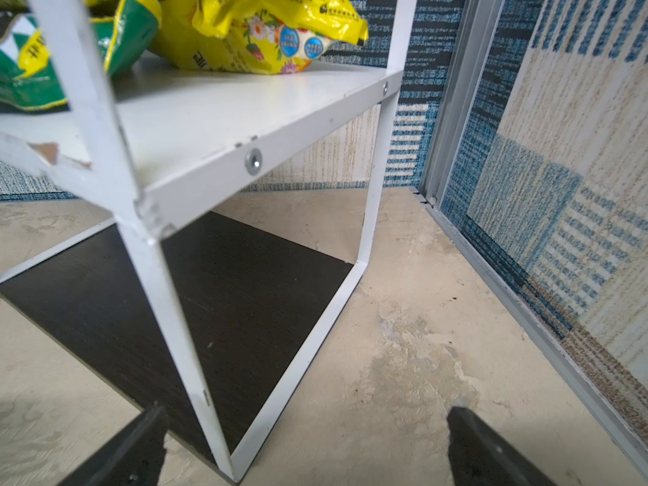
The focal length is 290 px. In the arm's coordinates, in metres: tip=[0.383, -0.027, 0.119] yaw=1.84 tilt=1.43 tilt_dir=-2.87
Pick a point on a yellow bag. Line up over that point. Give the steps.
Yellow bag: at (256, 36)
Where the gripper would land: below the image
Gap right in the image ~ -0.031 m
Gap up in the image ~ 0.146 m
Image right, in the arm's axes = (cos(yaw), sin(yaw)) = (cos(1.84), sin(1.84)) = (-0.266, 0.964)
Image up, in the arm's axes = (-sin(yaw), cos(yaw)) = (-0.964, -0.266)
Move = gap right * image right + gap up * image up = -0.031 * (-0.266, 0.964) + 0.146 * (-0.964, -0.266) = (-0.132, -0.069) m
New position = tip + move = (0.383, -0.027) + (-0.132, -0.069) = (0.251, -0.096) m
Length of the move = sqrt((-0.132)**2 + (-0.069)**2) = 0.149 m
Lined up to begin with (within 0.02 m)? 0.149 >= 0.02, so no
